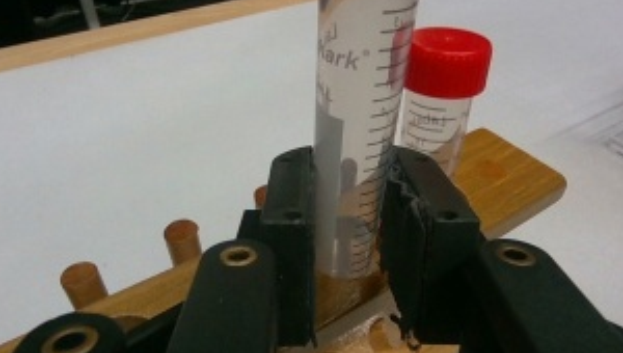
Which is further off, pixel x=418, y=273 or the shorter tube at x=441, y=98?
The farther one is the shorter tube at x=441, y=98.
ok so pixel x=503, y=291 and pixel x=459, y=179, which one is further away from the camera in this shot
Pixel x=459, y=179 lies farther out.
In this picture, how far from the camera is pixel x=289, y=339?
I'd estimate 8cm.
What's the z-distance of pixel x=420, y=266 from the camera?
The camera is 8cm from pixel x=420, y=266.
Which one's further back, pixel x=260, y=273 or pixel x=586, y=187?
Pixel x=586, y=187 is more distant.
